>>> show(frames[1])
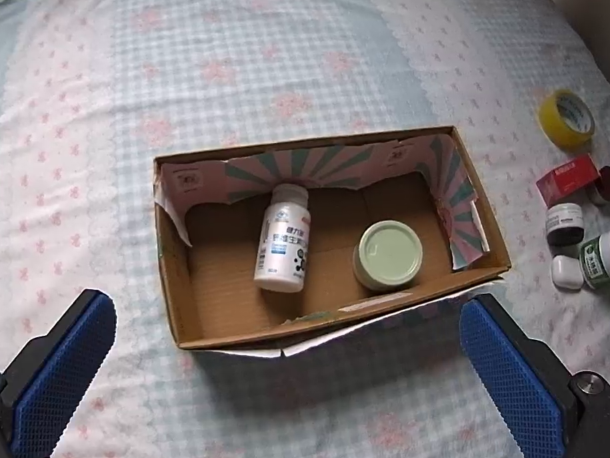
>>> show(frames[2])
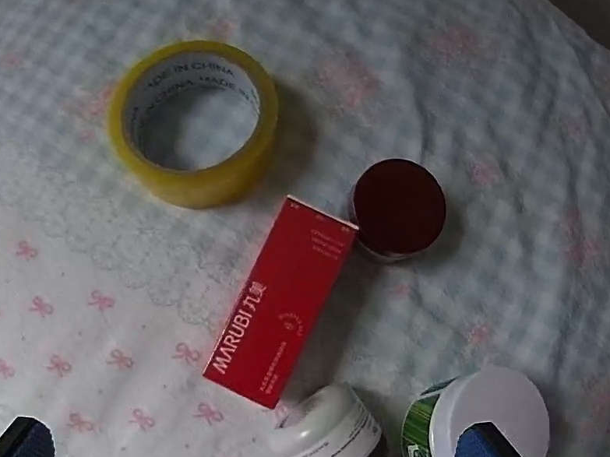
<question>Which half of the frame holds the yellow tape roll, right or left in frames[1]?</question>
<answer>Right.</answer>
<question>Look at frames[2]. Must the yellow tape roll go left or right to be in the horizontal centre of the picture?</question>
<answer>Right.</answer>
